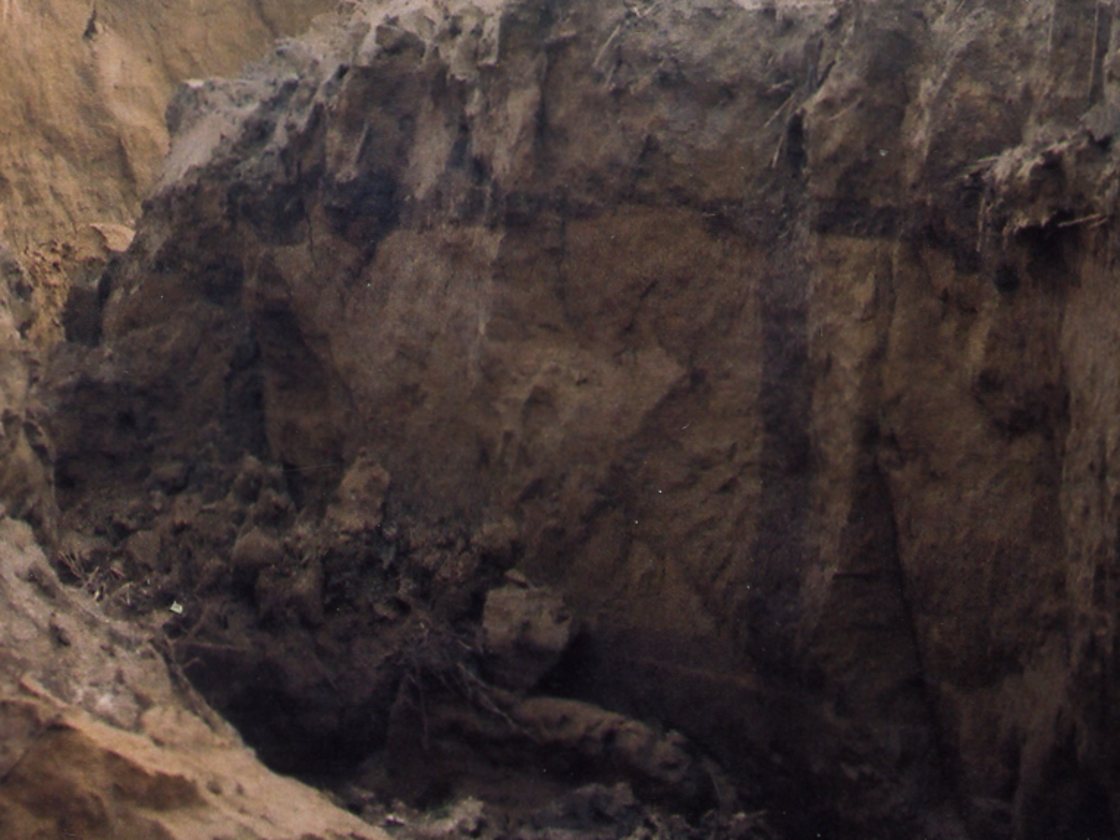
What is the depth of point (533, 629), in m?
5.246
